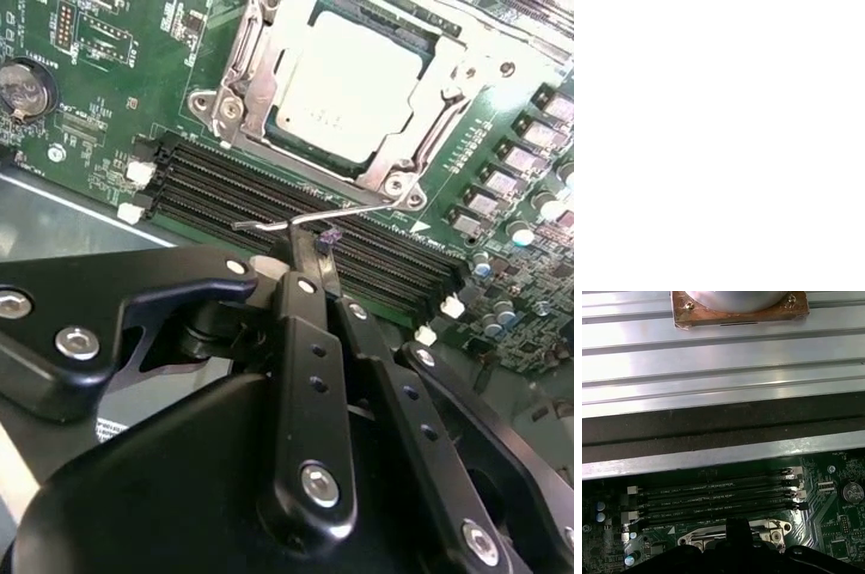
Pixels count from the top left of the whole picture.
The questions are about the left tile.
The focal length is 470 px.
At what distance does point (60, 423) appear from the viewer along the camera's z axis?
2.70 inches

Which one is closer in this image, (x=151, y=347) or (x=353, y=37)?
(x=151, y=347)

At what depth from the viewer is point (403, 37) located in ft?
0.508

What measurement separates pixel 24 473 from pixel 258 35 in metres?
0.148

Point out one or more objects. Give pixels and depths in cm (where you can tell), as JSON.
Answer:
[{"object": "cpu cover", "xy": [244, 85], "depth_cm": 16.9}, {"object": "thin wire locking lever", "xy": [362, 210]}, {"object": "round coin battery", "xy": [24, 87], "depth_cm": 17.7}]

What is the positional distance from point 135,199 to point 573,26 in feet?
0.541

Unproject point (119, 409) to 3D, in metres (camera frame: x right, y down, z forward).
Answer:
(-0.055, 0.040, 0.153)

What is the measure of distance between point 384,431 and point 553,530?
0.105ft

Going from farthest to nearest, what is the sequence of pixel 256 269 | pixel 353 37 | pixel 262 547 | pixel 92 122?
pixel 92 122 → pixel 353 37 → pixel 256 269 → pixel 262 547

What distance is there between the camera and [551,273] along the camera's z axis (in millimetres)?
212

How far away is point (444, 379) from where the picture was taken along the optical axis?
0.113 m

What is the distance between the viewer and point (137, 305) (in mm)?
87

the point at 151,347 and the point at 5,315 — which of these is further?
the point at 151,347

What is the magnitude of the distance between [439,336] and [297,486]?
17.2cm

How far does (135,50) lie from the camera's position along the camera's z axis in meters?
0.170

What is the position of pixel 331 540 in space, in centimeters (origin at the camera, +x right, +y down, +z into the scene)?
(0.6, 3.2, 6.0)

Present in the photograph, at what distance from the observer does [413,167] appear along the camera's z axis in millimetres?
182

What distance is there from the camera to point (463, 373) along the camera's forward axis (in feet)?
0.784
